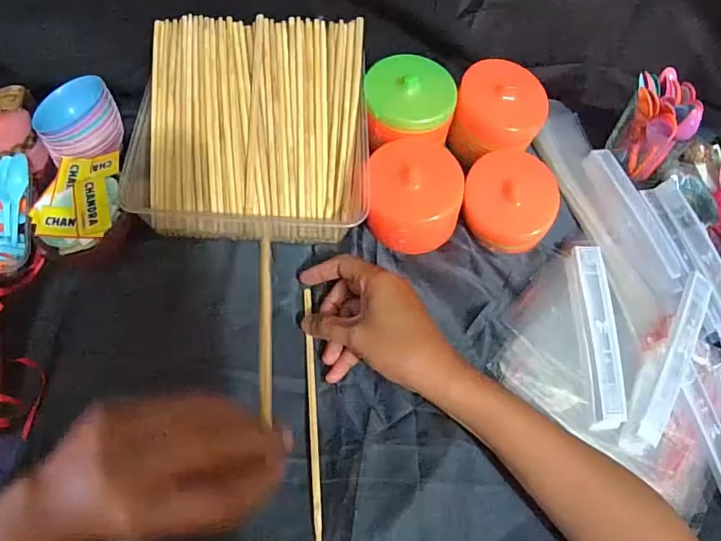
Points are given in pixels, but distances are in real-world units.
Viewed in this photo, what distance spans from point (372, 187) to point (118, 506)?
300 mm

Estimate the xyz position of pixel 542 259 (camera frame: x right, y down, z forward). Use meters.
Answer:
(0.164, -0.012, 0.445)

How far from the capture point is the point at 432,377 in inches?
12.96

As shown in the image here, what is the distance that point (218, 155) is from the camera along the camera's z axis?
407 mm

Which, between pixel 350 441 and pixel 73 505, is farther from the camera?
pixel 350 441

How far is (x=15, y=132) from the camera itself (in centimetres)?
40.4

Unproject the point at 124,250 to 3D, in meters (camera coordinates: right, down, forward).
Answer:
(-0.200, -0.020, 0.410)

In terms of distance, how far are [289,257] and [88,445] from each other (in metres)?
0.255

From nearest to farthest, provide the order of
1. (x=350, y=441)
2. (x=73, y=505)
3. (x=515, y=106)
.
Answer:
1. (x=73, y=505)
2. (x=350, y=441)
3. (x=515, y=106)

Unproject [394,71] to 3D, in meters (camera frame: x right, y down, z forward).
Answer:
(0.031, -0.168, 0.416)

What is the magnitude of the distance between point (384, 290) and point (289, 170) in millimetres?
134

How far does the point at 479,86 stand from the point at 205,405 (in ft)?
1.153

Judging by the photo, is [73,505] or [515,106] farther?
[515,106]

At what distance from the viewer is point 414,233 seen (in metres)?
0.414

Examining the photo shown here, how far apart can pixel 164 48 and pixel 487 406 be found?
1.289 ft

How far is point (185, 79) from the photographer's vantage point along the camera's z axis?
0.406 metres

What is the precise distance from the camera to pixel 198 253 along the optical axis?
41.6 cm

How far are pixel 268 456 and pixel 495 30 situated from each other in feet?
1.450

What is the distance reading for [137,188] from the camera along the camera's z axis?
406mm

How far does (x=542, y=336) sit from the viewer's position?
40.2 cm

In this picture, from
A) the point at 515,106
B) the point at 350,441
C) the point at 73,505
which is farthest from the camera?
the point at 515,106

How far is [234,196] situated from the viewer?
0.408m
